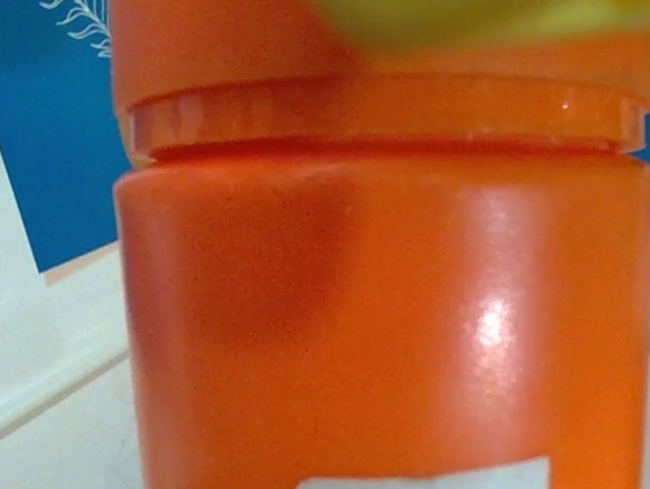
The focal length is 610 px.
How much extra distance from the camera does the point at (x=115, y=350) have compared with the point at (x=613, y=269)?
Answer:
Around 67.7 centimeters
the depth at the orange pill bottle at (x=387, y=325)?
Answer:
Around 4.7 centimeters
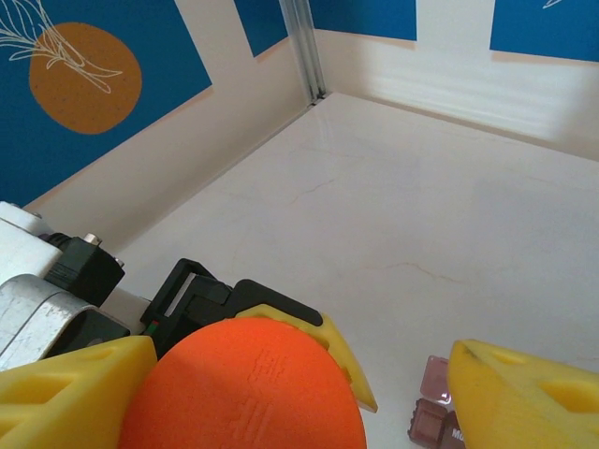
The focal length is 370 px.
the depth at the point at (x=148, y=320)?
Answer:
Around 15.6 centimeters
